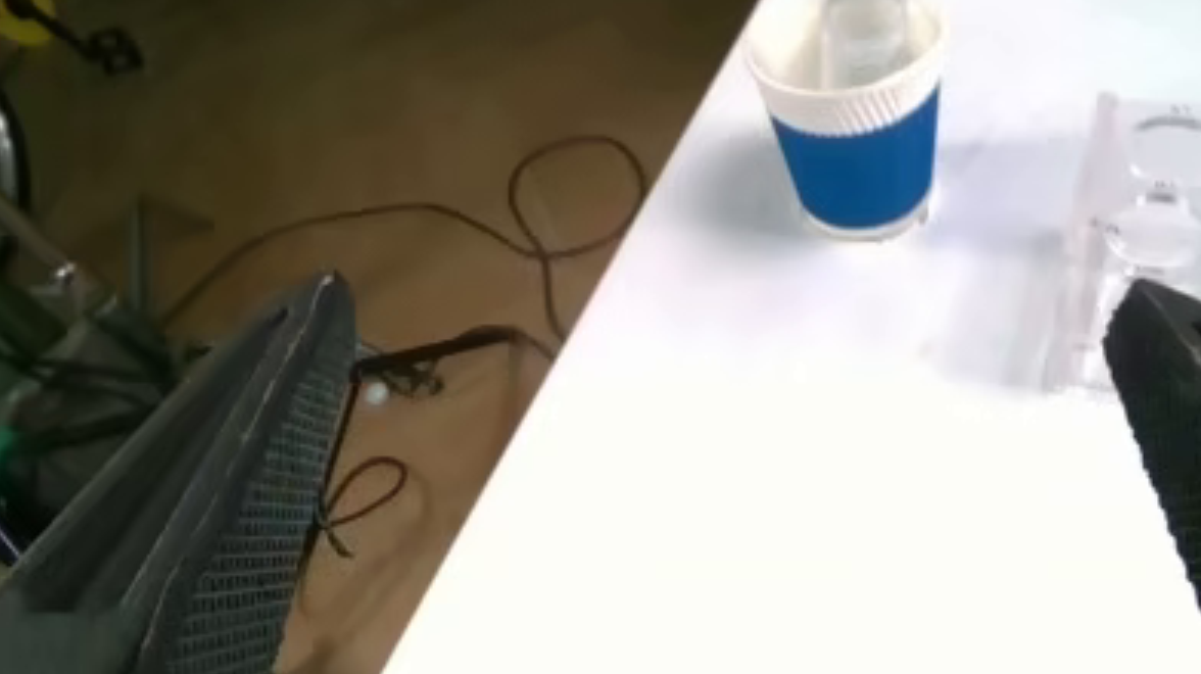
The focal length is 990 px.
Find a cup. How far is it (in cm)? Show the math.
Location: (844, 35)
Edge pixels: (764, 104), (935, 104)
Span in the image = 935 − 764 = 171 px
Actual span ≈ 6.5 cm
Distance from the camera = focal length × actual span ÷ span in the image = 990 × 6.5 ÷ 171 = 37.6 cm
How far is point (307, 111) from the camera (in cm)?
208.9
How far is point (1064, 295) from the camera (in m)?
0.387
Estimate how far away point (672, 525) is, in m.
0.378
